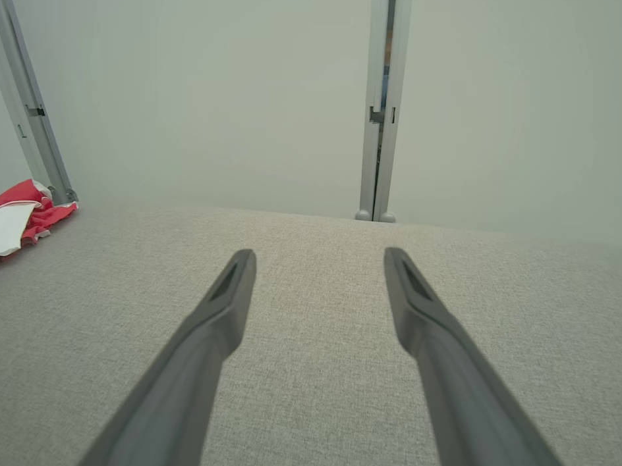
Between the surface at 445,354 and the surface at 113,253, which is nearer the lens?
The surface at 445,354.
Range to the surface at 246,408?
9.1 inches.
Tell me how far into the scene the surface at 339,449 sits, measured from the camera.
8.2 inches.
Measure how far the surface at 246,408 and the surface at 339,449 are from each other.
2.8 inches.
what is distance of the surface at 247,412 to the camera
9.0 inches.
Is it the surface at 309,376 or the surface at 427,27 that's closer to the camera?
The surface at 309,376.
how far between the surface at 247,412 and the surface at 427,27
29.8 inches.
